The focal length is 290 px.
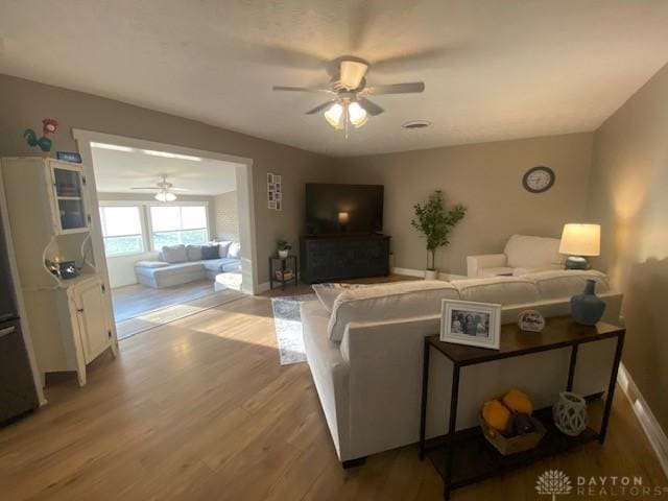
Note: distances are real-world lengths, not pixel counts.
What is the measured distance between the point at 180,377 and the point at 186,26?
2.45 meters

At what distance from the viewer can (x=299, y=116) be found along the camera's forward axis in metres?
3.29

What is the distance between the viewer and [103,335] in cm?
253

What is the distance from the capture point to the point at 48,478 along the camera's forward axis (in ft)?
4.89

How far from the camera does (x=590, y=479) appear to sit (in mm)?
1443

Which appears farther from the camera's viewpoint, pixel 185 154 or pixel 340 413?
pixel 185 154

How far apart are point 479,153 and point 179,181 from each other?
5746 mm

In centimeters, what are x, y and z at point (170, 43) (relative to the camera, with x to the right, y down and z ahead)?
(-101, -128, 178)

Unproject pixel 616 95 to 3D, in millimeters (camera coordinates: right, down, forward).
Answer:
(2625, -1441, 2672)

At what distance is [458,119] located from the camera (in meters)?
3.42

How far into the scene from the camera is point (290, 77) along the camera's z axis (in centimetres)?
226

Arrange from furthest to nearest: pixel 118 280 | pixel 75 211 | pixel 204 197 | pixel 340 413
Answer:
pixel 204 197
pixel 118 280
pixel 75 211
pixel 340 413

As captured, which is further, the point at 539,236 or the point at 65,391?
the point at 539,236

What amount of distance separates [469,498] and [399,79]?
2742 millimetres

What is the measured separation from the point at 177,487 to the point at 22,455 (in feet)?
3.31

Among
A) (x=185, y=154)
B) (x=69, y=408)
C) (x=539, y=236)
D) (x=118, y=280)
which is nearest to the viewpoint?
(x=69, y=408)

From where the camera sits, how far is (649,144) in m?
2.20

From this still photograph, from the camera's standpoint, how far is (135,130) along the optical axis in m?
2.88

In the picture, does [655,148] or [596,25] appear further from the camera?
[655,148]

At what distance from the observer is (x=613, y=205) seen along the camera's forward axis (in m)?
2.97

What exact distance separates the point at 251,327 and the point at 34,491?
1.98 m

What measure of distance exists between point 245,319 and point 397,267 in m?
3.36

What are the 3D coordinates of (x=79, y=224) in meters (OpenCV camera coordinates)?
(-2.09, -0.21, 2.37)
